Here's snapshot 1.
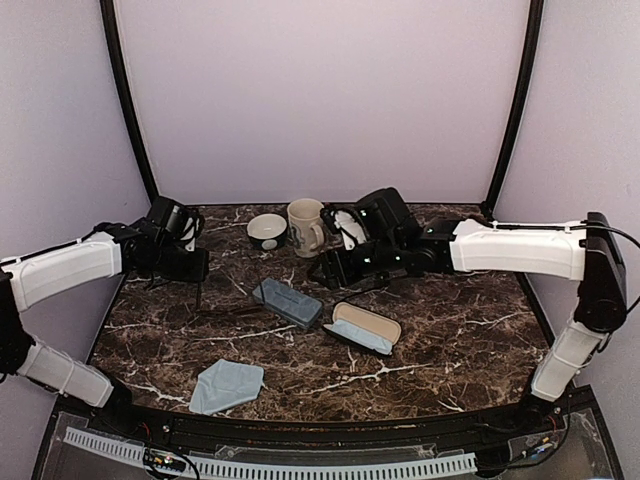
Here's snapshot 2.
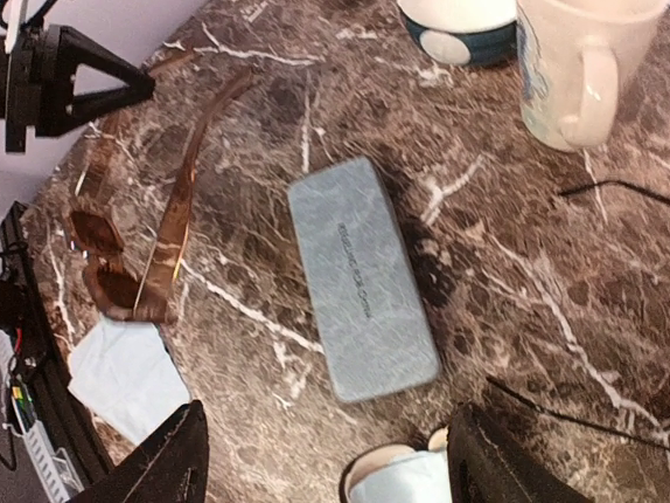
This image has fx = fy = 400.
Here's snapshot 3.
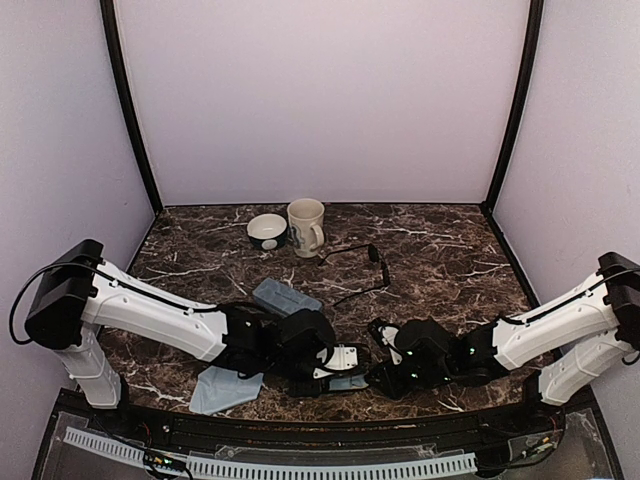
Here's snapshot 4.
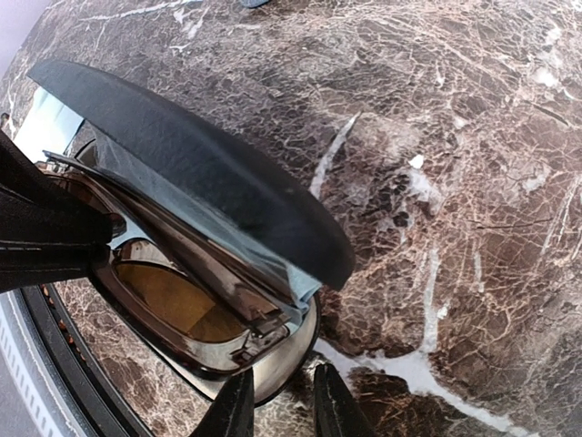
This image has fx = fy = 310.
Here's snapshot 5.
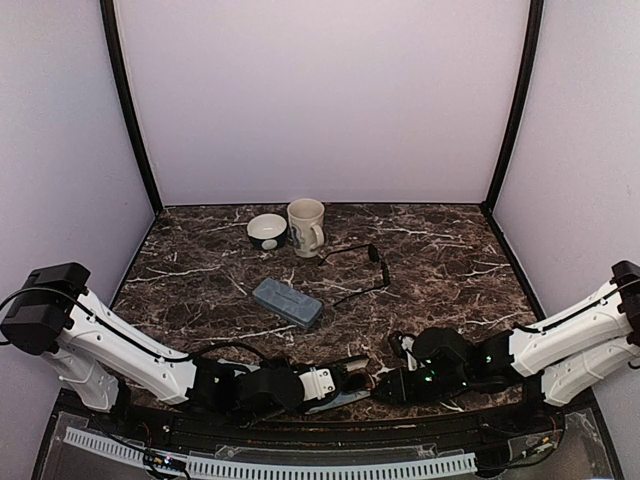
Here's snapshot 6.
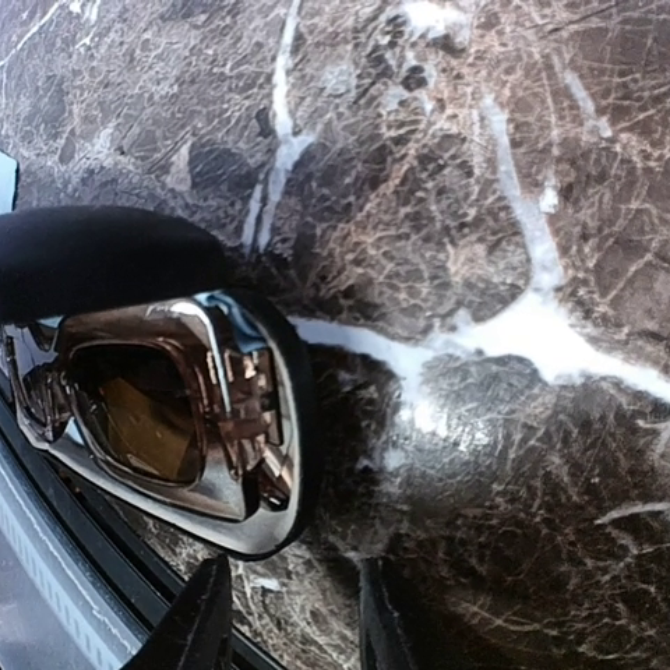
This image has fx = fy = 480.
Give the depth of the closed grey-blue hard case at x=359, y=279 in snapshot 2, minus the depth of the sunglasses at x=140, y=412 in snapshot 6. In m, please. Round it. 0.14 m
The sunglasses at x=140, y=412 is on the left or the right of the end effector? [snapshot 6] Left
